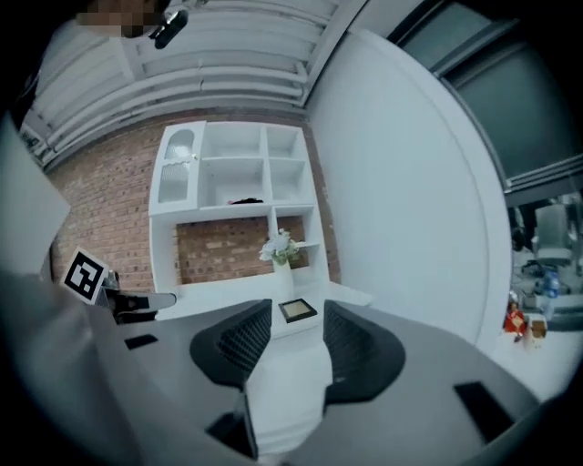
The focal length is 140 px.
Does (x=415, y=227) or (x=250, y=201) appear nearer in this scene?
(x=415, y=227)

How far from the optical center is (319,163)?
4.245 ft

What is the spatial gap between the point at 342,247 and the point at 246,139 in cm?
117.7

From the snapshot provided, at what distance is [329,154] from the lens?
3.715ft

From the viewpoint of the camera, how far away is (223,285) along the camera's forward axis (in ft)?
2.713

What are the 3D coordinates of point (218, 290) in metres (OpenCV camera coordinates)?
(-0.504, 0.383, 0.809)

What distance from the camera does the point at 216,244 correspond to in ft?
3.007

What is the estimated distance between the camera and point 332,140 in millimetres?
1048

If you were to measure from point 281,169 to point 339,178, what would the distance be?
47.3 cm

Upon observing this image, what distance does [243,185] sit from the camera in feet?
3.176

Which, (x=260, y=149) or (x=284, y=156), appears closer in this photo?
(x=260, y=149)

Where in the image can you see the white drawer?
(284,377)

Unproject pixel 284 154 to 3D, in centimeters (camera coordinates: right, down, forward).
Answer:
(-8.2, -69.9, 111.4)

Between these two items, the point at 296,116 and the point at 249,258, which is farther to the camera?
the point at 296,116

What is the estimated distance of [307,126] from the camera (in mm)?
1348

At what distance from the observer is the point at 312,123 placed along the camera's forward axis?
4.248ft

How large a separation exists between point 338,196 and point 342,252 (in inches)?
18.72

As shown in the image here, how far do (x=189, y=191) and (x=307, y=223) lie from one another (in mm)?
770
